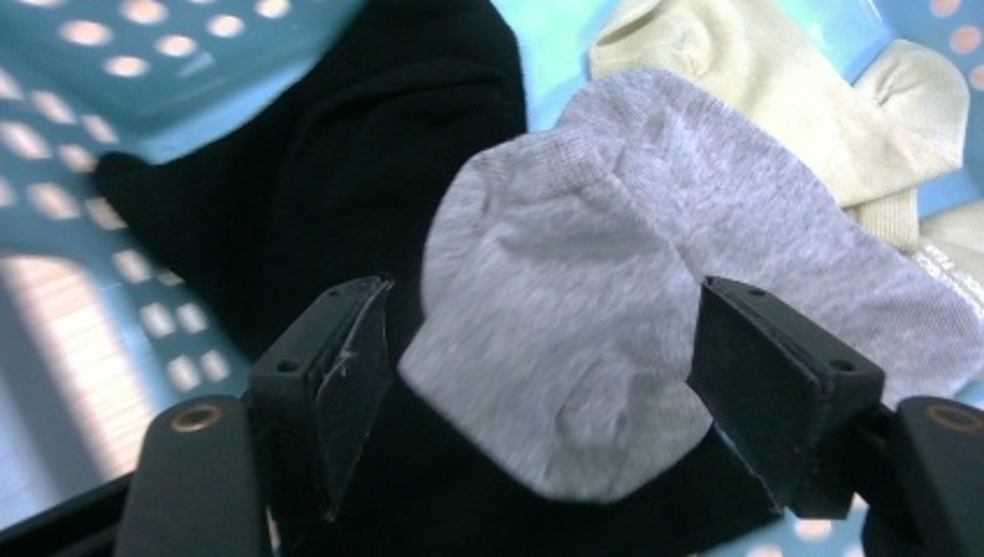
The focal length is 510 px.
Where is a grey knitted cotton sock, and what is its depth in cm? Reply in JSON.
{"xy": [641, 200], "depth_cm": 15.5}
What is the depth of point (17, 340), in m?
0.086
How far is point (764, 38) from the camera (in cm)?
18.1
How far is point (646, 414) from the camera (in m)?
0.150
